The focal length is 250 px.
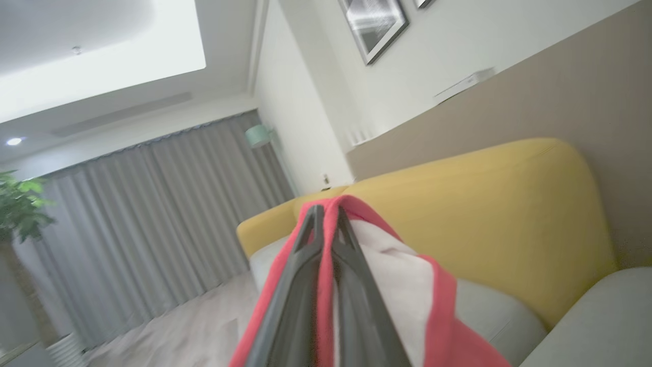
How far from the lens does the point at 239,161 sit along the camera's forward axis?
357.3cm

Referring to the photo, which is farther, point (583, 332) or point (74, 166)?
point (74, 166)

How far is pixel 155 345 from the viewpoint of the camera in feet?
7.009

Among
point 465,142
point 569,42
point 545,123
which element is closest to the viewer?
point 569,42

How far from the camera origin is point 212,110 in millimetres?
3444

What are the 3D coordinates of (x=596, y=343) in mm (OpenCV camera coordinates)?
(456, 250, 388)

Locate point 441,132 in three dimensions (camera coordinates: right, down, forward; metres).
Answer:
(0.497, -0.275, 1.073)

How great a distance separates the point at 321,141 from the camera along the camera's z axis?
2144 millimetres

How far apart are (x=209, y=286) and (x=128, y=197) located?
1539 mm

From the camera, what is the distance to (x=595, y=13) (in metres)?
0.696

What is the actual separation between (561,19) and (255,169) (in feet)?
11.195

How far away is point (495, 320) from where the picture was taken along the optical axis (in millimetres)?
572

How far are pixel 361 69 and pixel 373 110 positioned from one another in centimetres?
29.6

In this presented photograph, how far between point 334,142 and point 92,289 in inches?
132.23

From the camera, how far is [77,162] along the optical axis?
9.324 feet

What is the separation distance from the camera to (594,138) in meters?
0.634

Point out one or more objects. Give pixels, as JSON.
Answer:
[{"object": "garment", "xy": [445, 326]}]

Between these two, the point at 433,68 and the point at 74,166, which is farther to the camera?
the point at 74,166
